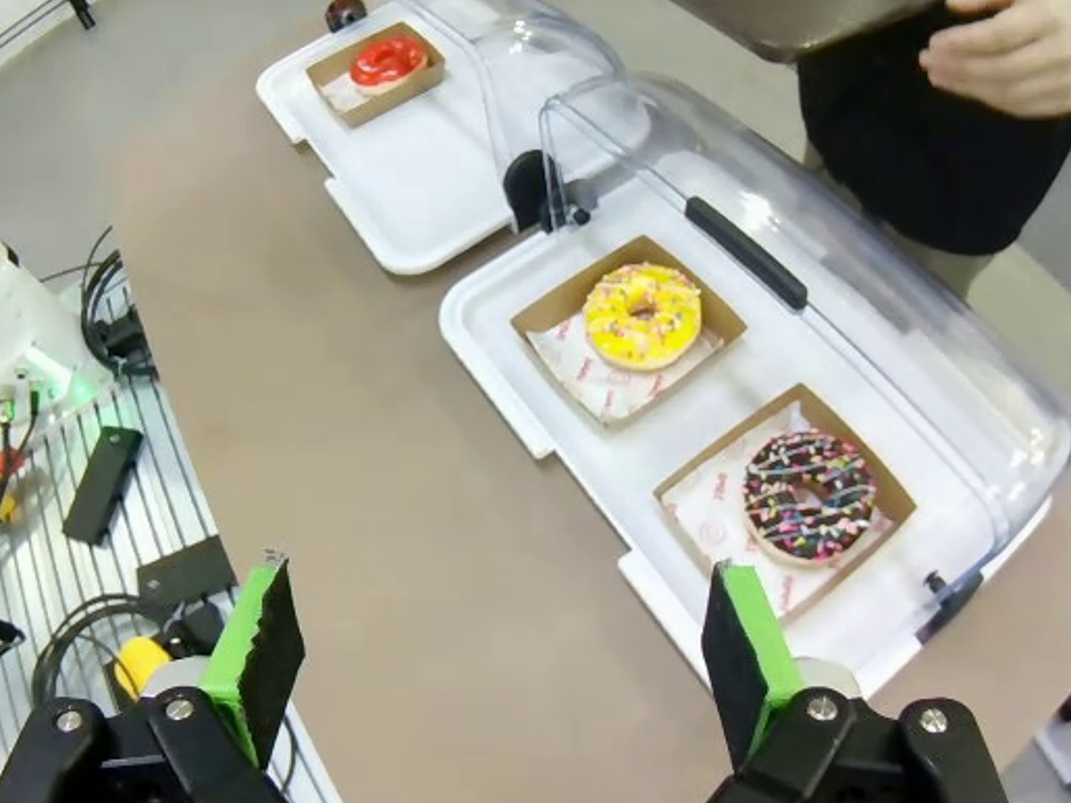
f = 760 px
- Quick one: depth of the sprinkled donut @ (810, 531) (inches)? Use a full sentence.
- From where the picture was taken, the sprinkled donut @ (810, 531) is about 17.9 inches away.
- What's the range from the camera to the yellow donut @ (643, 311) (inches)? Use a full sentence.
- The distance between the lens and the yellow donut @ (643, 311) is 23.1 inches.
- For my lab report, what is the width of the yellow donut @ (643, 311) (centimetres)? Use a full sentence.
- The width across the yellow donut @ (643, 311) works out to 9.1 centimetres.
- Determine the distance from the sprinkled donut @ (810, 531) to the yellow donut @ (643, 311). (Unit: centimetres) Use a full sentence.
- As the crow flies, the sprinkled donut @ (810, 531) to the yellow donut @ (643, 311) is 21.9 centimetres.
